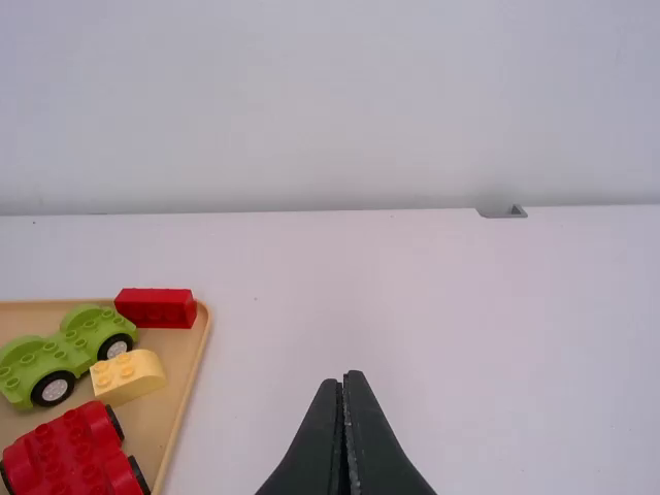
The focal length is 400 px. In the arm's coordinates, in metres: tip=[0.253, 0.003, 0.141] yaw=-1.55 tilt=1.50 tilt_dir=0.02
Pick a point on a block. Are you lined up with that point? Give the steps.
Block: pixel (127, 376)
Spot straight below the gripper: below the picture
Gap right in the picture ≈ -0.158 m
Gap up in the picture ≈ 0.145 m
Picture right, in the arm's axes = (cos(yaw), sin(yaw)) = (cos(-1.55), sin(-1.55)) = (0.021, -1.000)
Picture up, in the arm's axes = (-sin(yaw), cos(yaw)) = (1.000, 0.021)
Move = gap right * picture right + gap up * picture up = -0.158 * (0.021, -1.000) + 0.145 * (1.000, 0.021) = (0.142, 0.161) m
New position = tip + move = (0.253, 0.003) + (0.142, 0.161) = (0.395, 0.164) m
Length of the move = sqrt(0.142^2 + 0.161^2) = 0.215 m
Lined up (within 0.02 m)? 0.215 >= 0.02, so no
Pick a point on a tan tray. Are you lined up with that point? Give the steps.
Tan tray: pixel (150, 420)
Spot straight below the gripper: below the picture
Gap right in the picture ≈ -0.136 m
Gap up in the picture ≈ 0.123 m
Picture right, in the arm's axes = (cos(yaw), sin(yaw)) = (cos(-1.55), sin(-1.55)) = (0.021, -1.000)
Picture up, in the arm's axes = (-sin(yaw), cos(yaw)) = (1.000, 0.021)
Move = gap right * picture right + gap up * picture up = -0.136 * (0.021, -1.000) + 0.123 * (1.000, 0.021) = (0.120, 0.139) m
New position = tip + move = (0.253, 0.003) + (0.120, 0.139) = (0.373, 0.142) m
Length of the move = sqrt(0.120^2 + 0.139^2) = 0.184 m
Lined up (within 0.02 m)? 0.184 >= 0.02, so no
